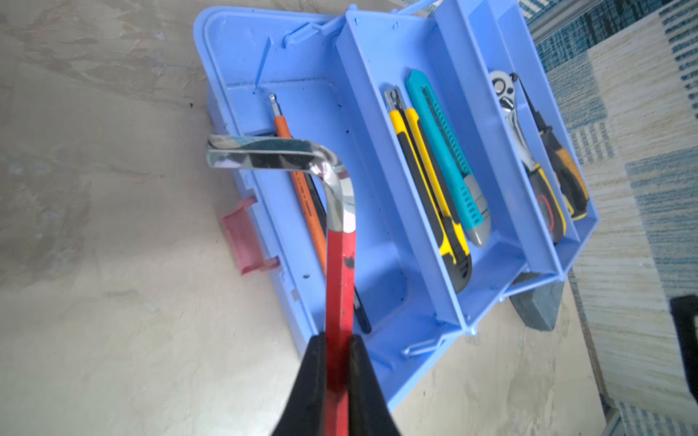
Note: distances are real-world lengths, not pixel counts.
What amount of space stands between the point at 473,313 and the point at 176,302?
0.220m

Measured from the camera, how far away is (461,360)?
0.985 ft

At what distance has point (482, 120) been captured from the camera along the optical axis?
0.198 metres

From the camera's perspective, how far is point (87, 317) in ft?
0.508

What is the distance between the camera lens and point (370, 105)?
0.593 feet

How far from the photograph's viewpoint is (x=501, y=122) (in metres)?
0.186

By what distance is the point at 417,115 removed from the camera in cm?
21.6

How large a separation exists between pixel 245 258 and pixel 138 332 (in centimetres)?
8.0

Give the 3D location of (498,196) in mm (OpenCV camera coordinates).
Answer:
(155, -13, 231)

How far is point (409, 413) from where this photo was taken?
253 mm

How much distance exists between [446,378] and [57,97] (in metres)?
0.427

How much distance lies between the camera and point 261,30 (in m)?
0.179

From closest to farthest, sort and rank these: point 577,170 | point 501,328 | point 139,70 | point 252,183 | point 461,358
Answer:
1. point 252,183
2. point 139,70
3. point 577,170
4. point 461,358
5. point 501,328

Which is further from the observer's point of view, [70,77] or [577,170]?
[577,170]

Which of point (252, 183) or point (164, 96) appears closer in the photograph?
point (252, 183)

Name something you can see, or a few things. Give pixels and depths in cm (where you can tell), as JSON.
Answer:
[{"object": "pink latch", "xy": [244, 242]}, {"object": "red hex key", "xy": [340, 271], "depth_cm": 8.5}, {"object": "teal utility knife", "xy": [445, 151], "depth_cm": 21.3}, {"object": "orange hex key", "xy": [302, 189], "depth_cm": 22.0}]

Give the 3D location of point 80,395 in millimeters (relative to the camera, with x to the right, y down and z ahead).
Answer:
(-154, 105, 148)

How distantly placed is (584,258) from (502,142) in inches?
19.82
